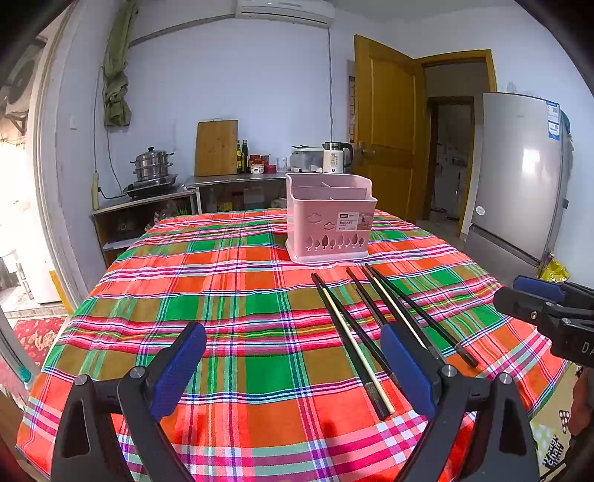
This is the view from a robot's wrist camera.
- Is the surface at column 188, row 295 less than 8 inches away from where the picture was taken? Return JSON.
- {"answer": false}
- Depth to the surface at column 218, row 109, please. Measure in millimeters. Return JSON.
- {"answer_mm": 1415}
